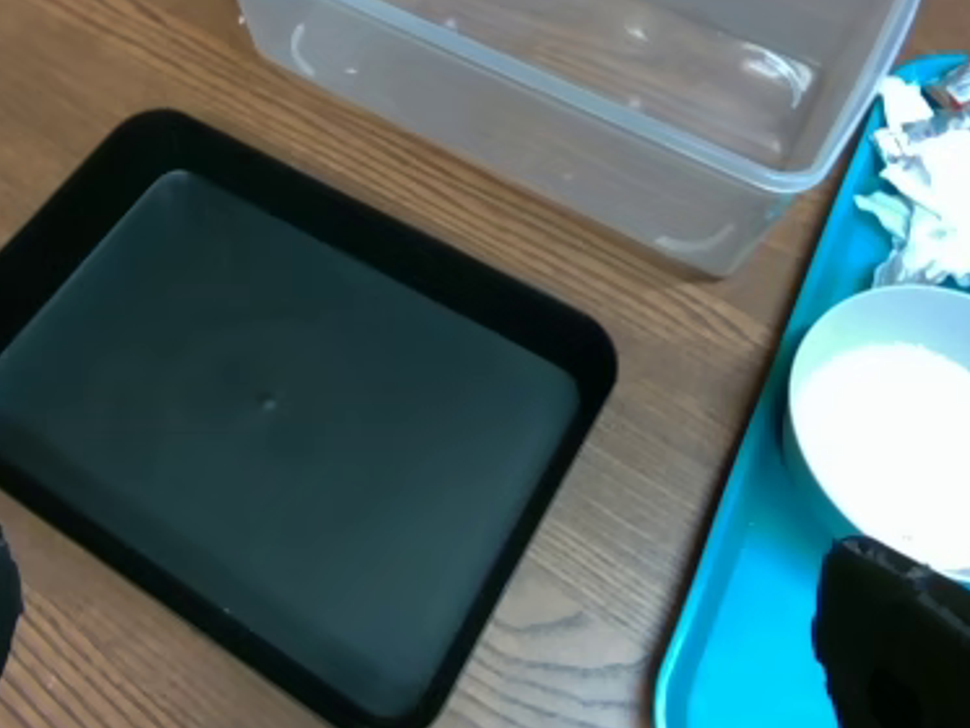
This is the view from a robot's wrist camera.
Report fingertip-to-bowl located at [932, 318] range. I need it in metres. -> 0.345
Report fingertip-to-smooth teal tray located at [742, 685] range. I need it in metres. -> 0.291
Report fingertip-to-black tray located at [279, 399] range. I need it in metres. -> 0.303
